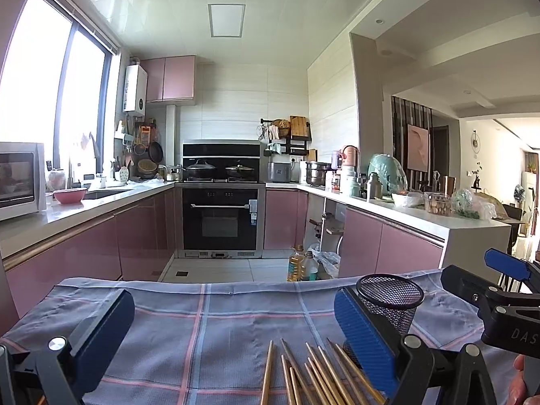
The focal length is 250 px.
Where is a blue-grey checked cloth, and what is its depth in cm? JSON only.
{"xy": [174, 403], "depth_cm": 18.8}
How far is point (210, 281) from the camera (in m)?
2.058
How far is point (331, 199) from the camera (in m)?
1.655
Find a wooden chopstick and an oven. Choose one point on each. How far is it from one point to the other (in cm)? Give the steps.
Wooden chopstick: at (293, 379), depth ≈ 22.4 cm
Oven: at (221, 218), depth ≈ 248.6 cm
Gap across the image ≈ 26.1 cm
Depth gap = 248.6 - 22.4 = 226.2 cm
Distance = √(gap across the image² + depth gap²) = √(26.1² + 226.2²) = 227.7 cm
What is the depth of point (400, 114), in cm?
290.5
